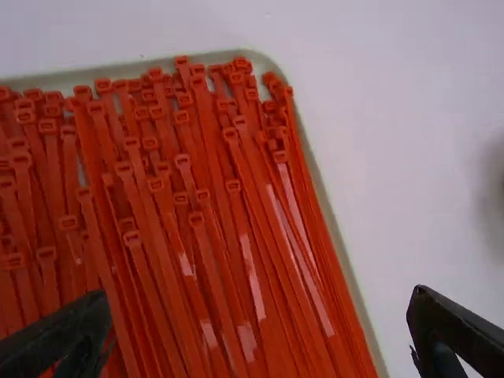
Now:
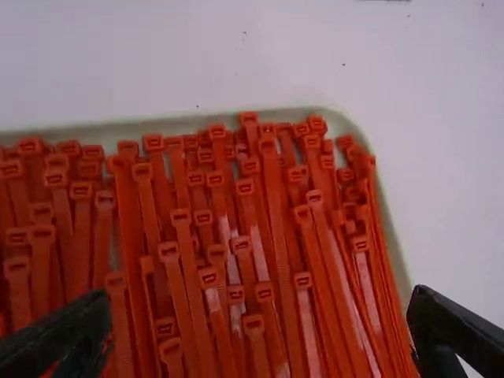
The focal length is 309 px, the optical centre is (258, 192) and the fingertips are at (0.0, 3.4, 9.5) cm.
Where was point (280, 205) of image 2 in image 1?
[212, 130]
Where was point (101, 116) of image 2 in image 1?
[57, 68]
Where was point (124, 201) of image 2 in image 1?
[84, 133]
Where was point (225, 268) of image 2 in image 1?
[170, 178]
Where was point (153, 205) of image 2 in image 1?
[108, 134]
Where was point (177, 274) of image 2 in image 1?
[132, 186]
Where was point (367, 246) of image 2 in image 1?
[285, 158]
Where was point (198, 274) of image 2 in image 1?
[148, 184]
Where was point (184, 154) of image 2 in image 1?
[131, 95]
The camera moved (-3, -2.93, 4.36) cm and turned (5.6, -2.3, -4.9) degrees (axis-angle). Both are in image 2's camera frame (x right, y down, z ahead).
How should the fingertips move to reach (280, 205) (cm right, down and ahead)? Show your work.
In image 1: (212, 130)
Lens distortion: small
Without the rotation = (212, 130) rotated by (-5.6, 2.3, 4.9) degrees = (229, 158)
Parallax in x = 229 - 280 = -51 px
Pixels from centre = 229 - 258 = -29 px
Depth = (focal length * move right - pixels from centre * move ahead) / parallax = (309 * (-3) - (-29) * 4.36) / (-51) = (-927 - (-126.44)) / (-51) = -800.56 / (-51) = 15.7 cm
Right of the camera = (x - centre x) * depth / focal length = (280 - 258) * 15.7 / 309 = 1.1 cm
Down from the camera = (y - centre y) * depth / focal length = (205 - 192) * 15.7 / 309 = 0.7 cm
From the fingertips = (right, down, depth) - fingertips = (1.1, 0.7, 15.7) - (0.0, 3.4, 9.5) = (1.1, -2.7, 6.2) cm
Between the fingers? no
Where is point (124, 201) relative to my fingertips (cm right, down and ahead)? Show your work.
In image 1: (84, 133)
Lens distortion: small
Without the rotation = (84, 133) rotated by (-5.6, 2.3, 4.9) degrees = (107, 151)
Parallax in y = 151 - 201 = -50 px
Pixels from centre = 151 - 192 = -41 px
Depth = (focal length * move down - pixels from centre * move ahead) / parallax = (309 * (-2.93) - (-41) * 4.36) / (-50) = (-905.37 - (-178.76)) / (-50) = -726.61 / (-50) = 14.5 cm
Right of the camera = (x - centre x) * depth / focal length = (124 - 258) * 14.5 / 309 = -6.3 cm
Down from the camera = (y - centre y) * depth / focal length = (201 - 192) * 14.5 / 309 = 0.4 cm
From the fingertips = (right, down, depth) - fingertips = (-6.3, 0.4, 14.5) - (0.0, 3.4, 9.5) = (-6.3, -3.0, 5.0) cm
Between the fingers? no
